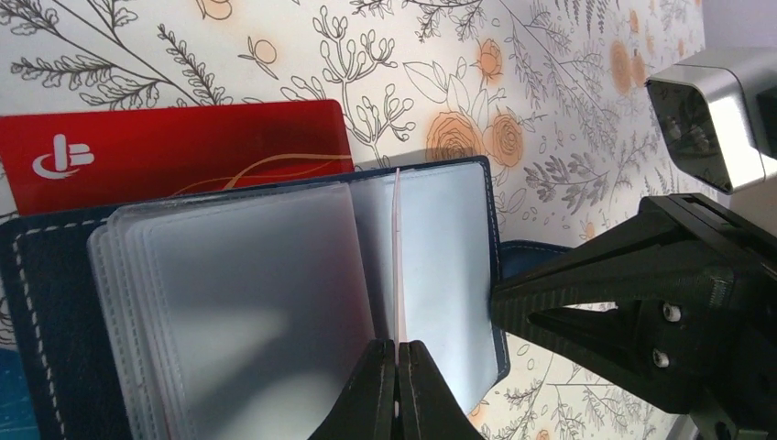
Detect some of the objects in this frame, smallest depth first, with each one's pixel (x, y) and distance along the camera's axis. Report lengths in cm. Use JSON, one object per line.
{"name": "blue card holder", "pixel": [66, 352], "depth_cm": 7.7}
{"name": "red card", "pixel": [56, 161], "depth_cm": 8.4}

